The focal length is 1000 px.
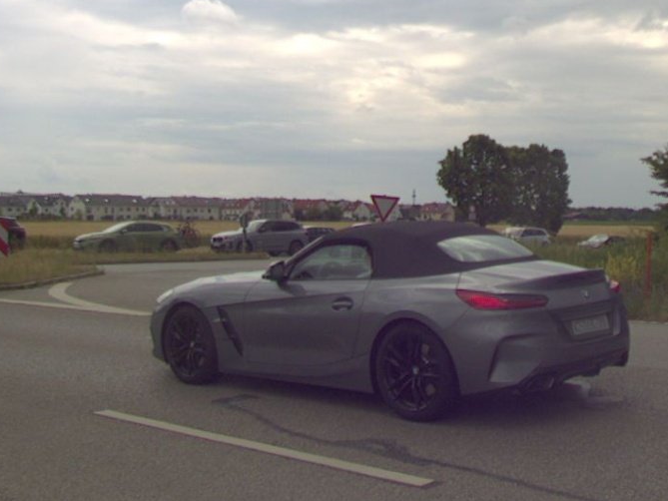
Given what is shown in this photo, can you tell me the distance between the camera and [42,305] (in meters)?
16.9

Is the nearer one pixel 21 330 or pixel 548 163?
pixel 21 330

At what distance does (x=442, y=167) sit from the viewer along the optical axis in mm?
74466

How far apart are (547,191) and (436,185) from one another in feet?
30.4

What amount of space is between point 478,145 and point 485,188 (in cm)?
340

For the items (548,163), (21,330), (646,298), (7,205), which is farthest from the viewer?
(548,163)

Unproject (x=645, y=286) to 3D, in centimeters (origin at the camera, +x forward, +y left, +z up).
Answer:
(561, -179, -20)

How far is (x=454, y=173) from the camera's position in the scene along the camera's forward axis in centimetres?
7261

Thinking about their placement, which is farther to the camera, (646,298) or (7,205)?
(7,205)

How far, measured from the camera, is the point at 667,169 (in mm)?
42589

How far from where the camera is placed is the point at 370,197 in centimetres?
2705

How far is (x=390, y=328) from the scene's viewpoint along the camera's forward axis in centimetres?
686

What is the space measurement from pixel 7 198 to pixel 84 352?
1040 cm

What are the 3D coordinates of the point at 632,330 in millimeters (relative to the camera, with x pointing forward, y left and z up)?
(5661, -1729, -448)

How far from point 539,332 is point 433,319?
2.50 feet

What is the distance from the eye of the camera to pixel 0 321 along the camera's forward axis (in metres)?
14.4

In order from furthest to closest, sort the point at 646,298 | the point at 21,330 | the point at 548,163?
the point at 548,163
the point at 21,330
the point at 646,298

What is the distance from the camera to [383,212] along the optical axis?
88.9 feet

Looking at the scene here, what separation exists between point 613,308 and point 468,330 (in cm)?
101

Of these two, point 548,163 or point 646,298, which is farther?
point 548,163

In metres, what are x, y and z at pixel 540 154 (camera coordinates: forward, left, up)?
(77.44, -16.47, 7.44)

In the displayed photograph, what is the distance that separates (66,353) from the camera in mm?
10980

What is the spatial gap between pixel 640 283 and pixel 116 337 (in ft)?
25.4
